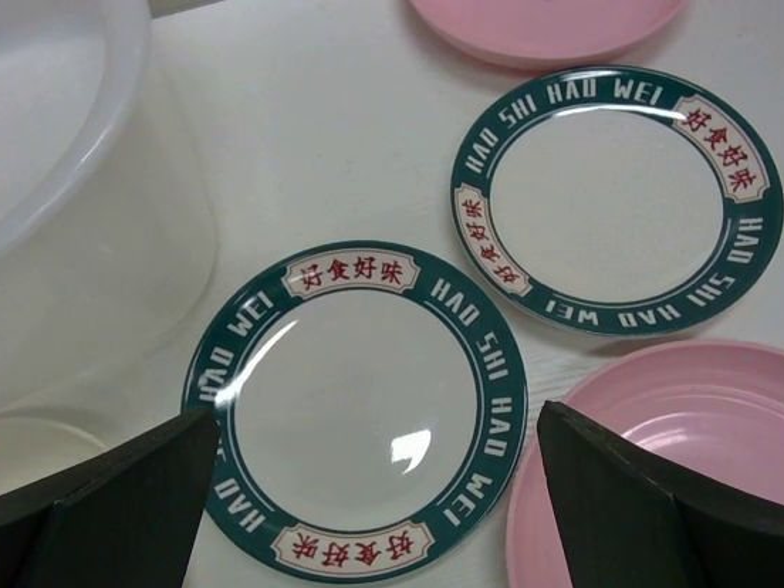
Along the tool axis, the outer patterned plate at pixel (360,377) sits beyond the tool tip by 10.1 centimeters.
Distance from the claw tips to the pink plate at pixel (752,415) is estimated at 22.8 centimeters.
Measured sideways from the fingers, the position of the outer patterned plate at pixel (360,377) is 1.4 centimeters left.
